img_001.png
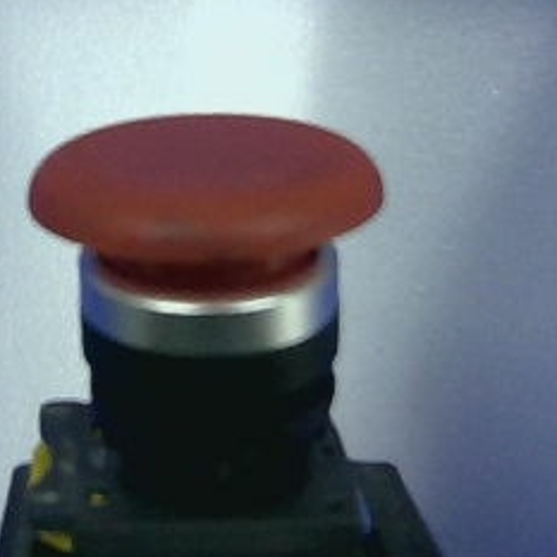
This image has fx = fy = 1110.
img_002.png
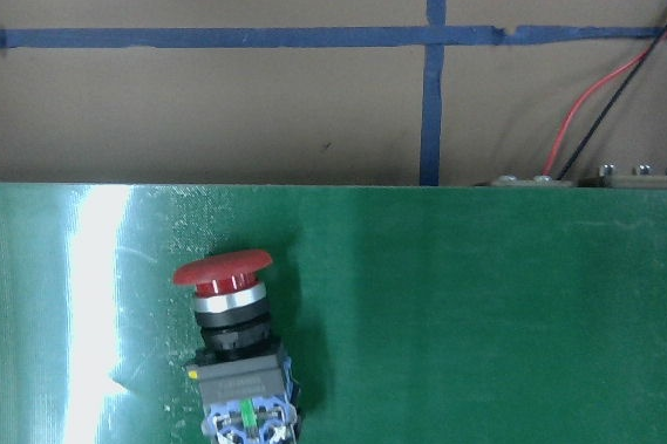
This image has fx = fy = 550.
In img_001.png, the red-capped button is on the left.
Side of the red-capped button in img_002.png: left.
